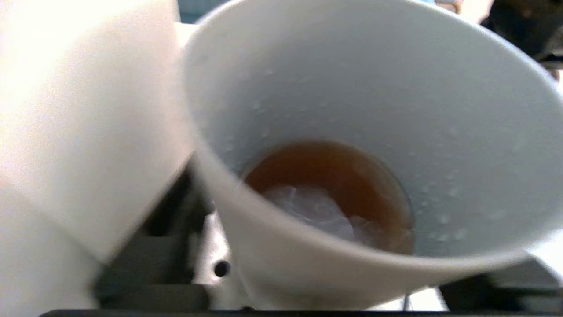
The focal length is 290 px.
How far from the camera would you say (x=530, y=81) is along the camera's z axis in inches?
2.37

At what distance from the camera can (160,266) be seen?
0.215 ft

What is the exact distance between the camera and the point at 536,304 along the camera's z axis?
0.061 metres

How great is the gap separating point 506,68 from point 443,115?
19mm

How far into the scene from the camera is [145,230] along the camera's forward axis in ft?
0.248

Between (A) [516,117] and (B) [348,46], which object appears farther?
(B) [348,46]

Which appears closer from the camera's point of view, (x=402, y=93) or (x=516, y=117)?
(x=516, y=117)

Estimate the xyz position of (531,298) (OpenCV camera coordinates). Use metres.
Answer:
(0.054, 0.030, 0.061)

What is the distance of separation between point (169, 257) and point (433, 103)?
8.1 centimetres

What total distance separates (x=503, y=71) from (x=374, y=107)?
38 millimetres

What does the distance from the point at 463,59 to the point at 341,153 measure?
5.3 cm

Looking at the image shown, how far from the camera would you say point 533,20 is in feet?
0.825

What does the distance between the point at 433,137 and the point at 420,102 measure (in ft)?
0.037

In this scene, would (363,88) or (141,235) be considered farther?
(363,88)

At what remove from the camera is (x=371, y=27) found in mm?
81

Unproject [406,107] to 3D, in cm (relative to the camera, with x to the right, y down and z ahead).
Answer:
(3.9, -1.7, 8.9)

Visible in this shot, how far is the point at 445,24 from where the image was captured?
0.231ft

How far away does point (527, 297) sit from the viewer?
0.061 metres

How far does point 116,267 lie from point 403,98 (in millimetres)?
90

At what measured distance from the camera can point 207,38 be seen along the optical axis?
2.57 inches

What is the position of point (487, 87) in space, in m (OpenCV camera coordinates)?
(0.049, -0.017, 0.067)
